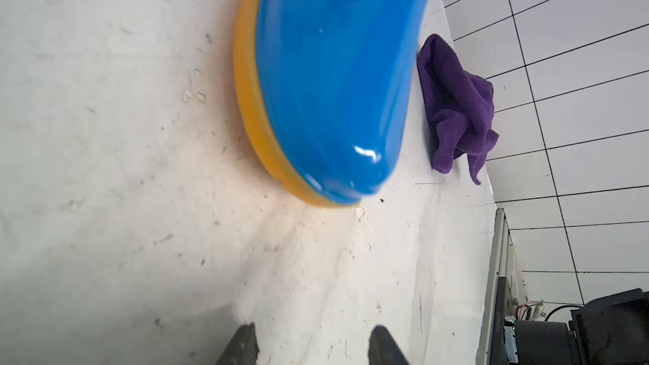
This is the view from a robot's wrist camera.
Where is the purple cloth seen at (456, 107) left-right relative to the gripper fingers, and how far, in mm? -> Right 156 millimetres.
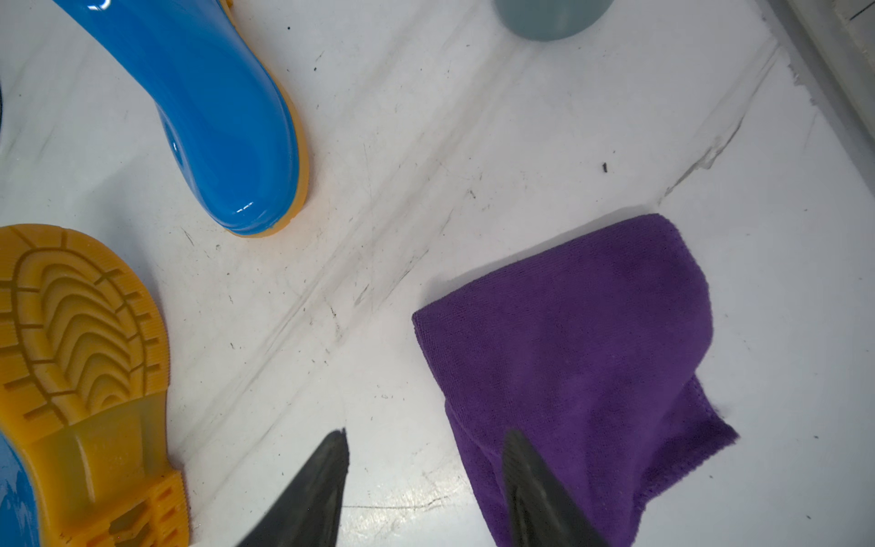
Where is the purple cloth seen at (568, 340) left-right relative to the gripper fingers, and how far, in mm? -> Right 73 millimetres.
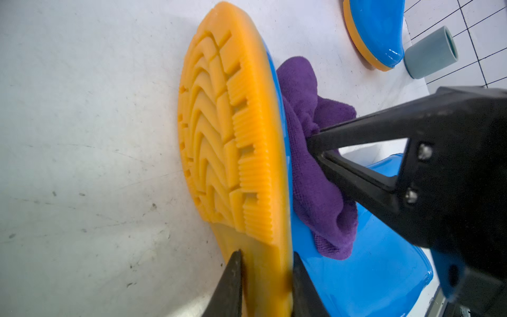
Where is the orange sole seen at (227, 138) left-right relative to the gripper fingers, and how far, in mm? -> Left 12 millimetres.
